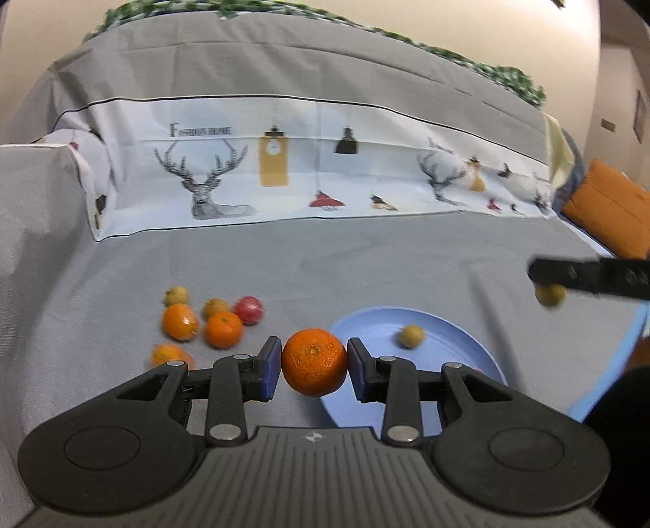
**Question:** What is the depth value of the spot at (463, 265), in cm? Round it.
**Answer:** It's 51 cm away.

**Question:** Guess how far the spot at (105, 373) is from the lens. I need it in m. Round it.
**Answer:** 0.22 m from the camera.

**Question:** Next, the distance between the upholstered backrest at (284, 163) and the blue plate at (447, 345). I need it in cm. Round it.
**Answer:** Around 49 cm.

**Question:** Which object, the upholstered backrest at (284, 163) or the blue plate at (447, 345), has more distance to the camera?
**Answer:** Looks like the upholstered backrest.

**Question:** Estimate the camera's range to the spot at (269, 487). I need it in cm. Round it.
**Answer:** I'd estimate 4 cm.

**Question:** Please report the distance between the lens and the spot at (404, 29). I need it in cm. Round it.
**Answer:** 69 cm or so.

